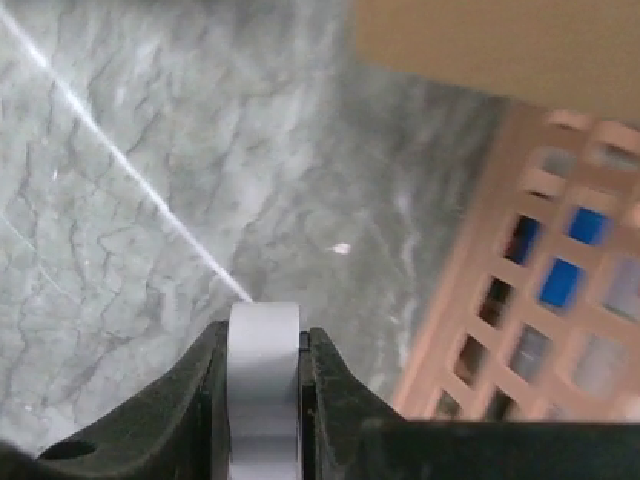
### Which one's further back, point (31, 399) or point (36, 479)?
Point (31, 399) is deeper.

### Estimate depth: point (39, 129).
Roughly 15.4 centimetres from the viewpoint.

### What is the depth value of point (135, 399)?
Roughly 9.3 centimetres from the viewpoint.

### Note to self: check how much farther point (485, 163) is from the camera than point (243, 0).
That's about 4.0 centimetres.

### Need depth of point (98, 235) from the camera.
Roughly 16.7 centimetres from the viewpoint.

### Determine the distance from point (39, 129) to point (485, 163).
13.6 centimetres or so.

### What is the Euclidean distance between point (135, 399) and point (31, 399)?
Roughly 10.2 centimetres in a straight line.

